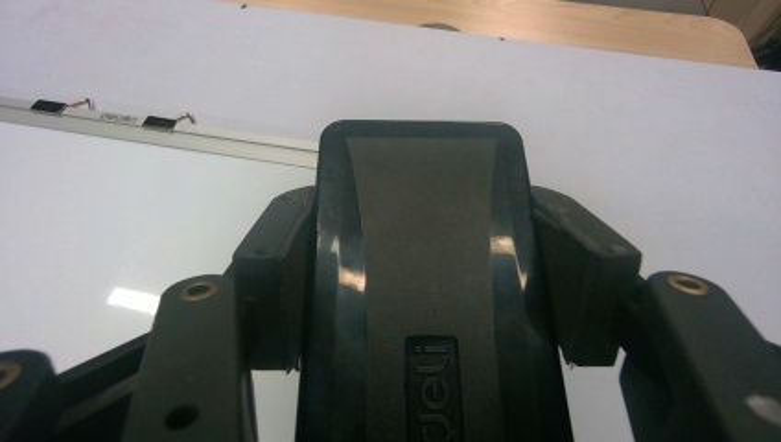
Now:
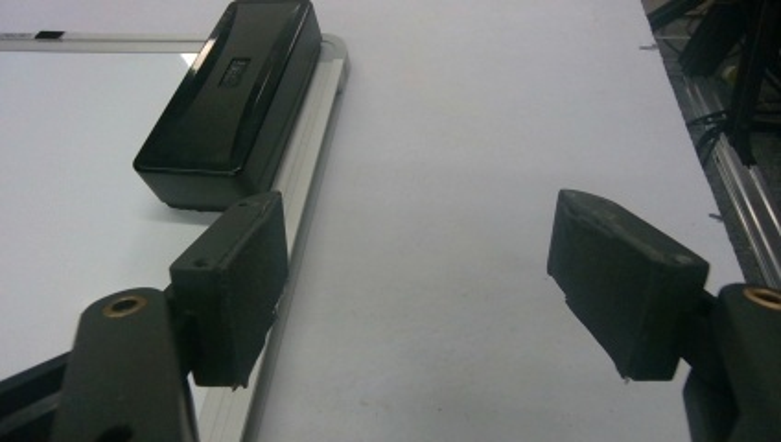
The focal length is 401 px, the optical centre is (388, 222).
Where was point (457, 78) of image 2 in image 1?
[647, 243]
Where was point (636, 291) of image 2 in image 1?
on the gripper
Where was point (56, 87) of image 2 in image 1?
[170, 198]
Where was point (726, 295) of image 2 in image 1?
on the gripper
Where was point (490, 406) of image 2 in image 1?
out of view
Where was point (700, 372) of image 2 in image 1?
on the gripper
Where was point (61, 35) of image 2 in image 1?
[173, 126]
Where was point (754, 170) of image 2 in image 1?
out of view
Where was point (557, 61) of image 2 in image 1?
[759, 233]
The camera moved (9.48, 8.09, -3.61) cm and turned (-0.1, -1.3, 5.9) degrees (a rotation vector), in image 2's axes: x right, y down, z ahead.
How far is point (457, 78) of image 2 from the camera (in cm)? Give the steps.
Same point in image 1: (647, 243)
Lens distortion: small
Without the rotation = (647, 243) rotated by (0.1, 1.3, -5.9) degrees = (661, 215)
Parallax in x = 661 - 457 = 204 px
Pixels from centre = 661 - 388 = 273 px
Depth = (focal length * move right - pixels from centre * move ahead) / parallax = (401 * 9.48 - 273 * (-3.61)) / 204 = (3801.48 - (-985.53)) / 204 = 4787.01 / 204 = 23.5 cm
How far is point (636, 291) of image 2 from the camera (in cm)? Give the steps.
Same point in image 1: it moves with the camera, so can't triangulate
Depth: about 7.5 cm
